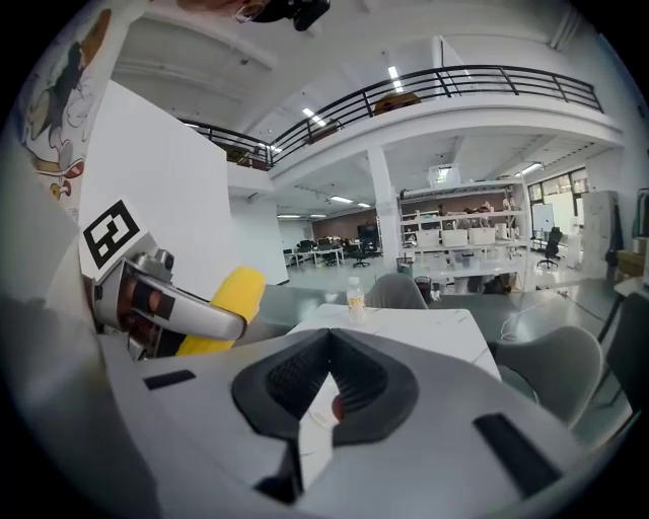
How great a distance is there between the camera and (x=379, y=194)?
211.3 cm

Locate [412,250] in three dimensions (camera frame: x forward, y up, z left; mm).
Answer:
(2076, 67, -1217)

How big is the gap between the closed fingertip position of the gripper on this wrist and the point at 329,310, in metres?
0.660

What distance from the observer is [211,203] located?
3.306ft

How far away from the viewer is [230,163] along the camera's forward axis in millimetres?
2477

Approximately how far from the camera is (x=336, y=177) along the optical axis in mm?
3678

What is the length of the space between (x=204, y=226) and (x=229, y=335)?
4.046 ft

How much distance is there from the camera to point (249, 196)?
3.935 m

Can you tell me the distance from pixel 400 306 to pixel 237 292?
97.4 cm

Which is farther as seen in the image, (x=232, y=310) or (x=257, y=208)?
(x=257, y=208)

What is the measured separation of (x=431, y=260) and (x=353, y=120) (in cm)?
277.7

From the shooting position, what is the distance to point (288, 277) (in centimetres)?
548.5

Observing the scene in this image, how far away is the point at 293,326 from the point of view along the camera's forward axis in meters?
0.839

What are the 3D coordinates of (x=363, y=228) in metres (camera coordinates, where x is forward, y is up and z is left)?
(5.845, 1.054, -1.350)

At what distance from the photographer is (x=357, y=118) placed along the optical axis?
2.142 meters

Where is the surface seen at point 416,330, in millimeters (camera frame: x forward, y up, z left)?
(463, -266, -307)

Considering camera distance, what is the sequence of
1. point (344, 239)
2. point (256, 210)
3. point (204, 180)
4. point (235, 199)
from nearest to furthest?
1. point (204, 180)
2. point (235, 199)
3. point (256, 210)
4. point (344, 239)

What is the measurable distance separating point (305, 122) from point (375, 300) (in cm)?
366.6

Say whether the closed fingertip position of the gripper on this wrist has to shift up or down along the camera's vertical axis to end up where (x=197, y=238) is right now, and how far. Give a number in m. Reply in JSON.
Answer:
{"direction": "up", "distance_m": 0.174}

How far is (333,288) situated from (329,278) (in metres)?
0.869

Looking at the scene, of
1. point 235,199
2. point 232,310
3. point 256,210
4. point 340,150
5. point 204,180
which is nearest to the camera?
point 232,310

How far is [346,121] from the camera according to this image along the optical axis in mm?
2515

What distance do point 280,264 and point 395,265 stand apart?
381.9 centimetres

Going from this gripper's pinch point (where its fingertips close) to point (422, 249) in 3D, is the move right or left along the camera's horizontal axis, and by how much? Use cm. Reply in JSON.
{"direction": "right", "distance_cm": 131.8}

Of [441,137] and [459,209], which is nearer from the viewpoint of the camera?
[441,137]

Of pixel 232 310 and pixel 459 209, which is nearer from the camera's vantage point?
pixel 232 310

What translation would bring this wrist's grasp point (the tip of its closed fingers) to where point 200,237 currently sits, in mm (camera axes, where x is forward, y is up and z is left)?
(817, 183, 936)
